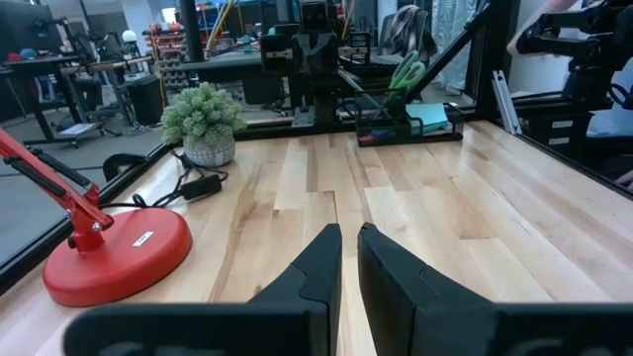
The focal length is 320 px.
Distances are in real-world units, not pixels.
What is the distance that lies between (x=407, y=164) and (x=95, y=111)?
3.767 metres

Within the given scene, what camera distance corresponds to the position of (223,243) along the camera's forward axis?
1.017ft

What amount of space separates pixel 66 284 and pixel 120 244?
0.048 meters

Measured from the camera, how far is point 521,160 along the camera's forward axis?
15.90 inches

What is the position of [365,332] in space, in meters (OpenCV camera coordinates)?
(0.032, 0.104, 0.220)

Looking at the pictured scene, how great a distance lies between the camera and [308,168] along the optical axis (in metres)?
0.427

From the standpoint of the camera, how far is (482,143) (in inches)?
17.69

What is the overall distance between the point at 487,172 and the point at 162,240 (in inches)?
14.31

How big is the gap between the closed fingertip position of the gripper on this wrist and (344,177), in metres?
0.292

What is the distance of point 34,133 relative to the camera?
3028 millimetres

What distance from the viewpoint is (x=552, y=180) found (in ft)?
1.181

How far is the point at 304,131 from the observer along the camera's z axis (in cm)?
54.1

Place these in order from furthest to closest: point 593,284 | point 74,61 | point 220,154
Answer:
point 74,61
point 220,154
point 593,284

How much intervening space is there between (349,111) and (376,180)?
24.9 centimetres

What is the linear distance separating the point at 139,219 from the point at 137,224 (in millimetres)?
11

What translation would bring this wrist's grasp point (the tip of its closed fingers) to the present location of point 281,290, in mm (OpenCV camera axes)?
(-18, 2, -47)

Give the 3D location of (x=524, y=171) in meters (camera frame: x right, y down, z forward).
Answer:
(0.246, -0.012, 0.381)

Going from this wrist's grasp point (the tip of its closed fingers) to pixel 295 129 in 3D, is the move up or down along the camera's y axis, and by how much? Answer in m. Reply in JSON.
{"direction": "up", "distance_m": 0.107}

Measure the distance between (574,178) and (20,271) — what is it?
0.576m

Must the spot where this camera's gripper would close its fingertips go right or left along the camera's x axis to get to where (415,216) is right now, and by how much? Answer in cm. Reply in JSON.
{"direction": "right", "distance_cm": 8.8}

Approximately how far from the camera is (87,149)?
2600 millimetres

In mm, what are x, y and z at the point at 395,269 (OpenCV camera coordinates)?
(17, 20, 72)

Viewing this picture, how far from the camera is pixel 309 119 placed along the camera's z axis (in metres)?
0.572

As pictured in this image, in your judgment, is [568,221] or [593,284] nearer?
[593,284]

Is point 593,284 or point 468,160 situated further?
point 468,160

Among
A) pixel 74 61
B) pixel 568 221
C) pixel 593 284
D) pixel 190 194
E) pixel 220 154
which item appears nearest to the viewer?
pixel 593 284

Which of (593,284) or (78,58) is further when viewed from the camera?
(78,58)
